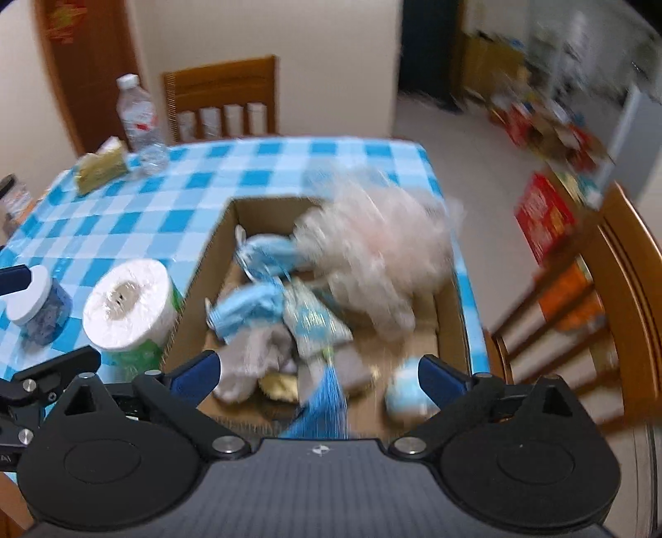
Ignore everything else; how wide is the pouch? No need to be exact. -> About 39 mm
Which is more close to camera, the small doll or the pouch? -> The small doll
